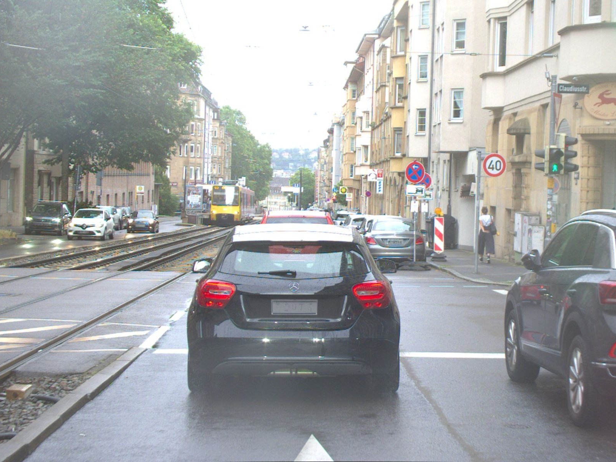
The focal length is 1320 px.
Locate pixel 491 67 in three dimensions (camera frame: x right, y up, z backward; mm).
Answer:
(7174, 6330, -51357)

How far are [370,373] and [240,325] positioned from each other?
3.53ft

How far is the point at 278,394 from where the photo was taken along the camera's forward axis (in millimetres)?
10747

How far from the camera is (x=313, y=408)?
1025 centimetres

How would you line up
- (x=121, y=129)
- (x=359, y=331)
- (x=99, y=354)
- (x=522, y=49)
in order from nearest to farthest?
(x=359, y=331)
(x=99, y=354)
(x=522, y=49)
(x=121, y=129)

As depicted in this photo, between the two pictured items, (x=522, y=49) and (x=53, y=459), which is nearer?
(x=53, y=459)

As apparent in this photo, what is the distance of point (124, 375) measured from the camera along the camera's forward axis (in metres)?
11.9

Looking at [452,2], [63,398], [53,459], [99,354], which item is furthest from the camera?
[452,2]

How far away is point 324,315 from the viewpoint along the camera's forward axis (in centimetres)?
1027

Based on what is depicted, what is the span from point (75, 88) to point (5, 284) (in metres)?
27.9

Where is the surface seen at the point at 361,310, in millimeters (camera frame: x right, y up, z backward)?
(418, -616, -10314)

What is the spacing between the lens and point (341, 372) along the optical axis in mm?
10291

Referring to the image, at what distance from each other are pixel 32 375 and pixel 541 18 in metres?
30.1

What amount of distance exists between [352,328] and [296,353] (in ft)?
1.58

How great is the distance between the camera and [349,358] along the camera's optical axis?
10.3 metres

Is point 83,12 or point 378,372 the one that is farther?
point 83,12

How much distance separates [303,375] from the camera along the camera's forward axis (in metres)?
10.4

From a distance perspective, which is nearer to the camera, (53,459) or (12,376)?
(53,459)

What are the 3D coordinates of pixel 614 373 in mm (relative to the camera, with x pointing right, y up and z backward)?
(2047, -947, -8795)

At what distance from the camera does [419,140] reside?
67.9 m

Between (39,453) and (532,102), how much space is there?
32.7m

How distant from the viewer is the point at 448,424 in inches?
392

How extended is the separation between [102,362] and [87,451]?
14.1ft
